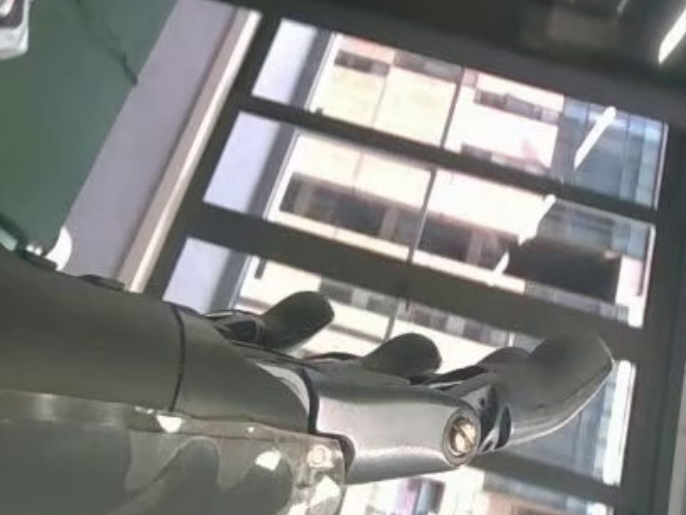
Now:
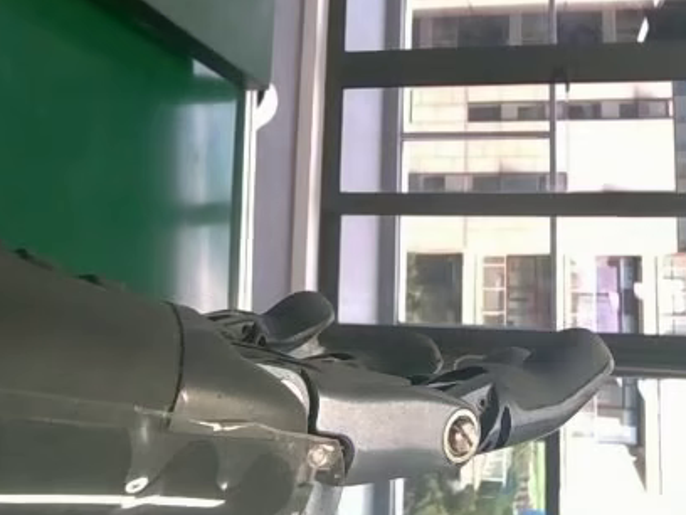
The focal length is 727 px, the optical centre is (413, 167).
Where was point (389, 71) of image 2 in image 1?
[243, 230]
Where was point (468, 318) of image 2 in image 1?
hidden
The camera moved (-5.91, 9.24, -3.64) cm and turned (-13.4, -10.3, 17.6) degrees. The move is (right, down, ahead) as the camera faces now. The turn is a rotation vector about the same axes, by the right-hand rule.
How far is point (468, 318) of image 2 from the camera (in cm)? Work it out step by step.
Match in image 1: hidden, so can't triangulate
Depth ≈ 327.1 cm
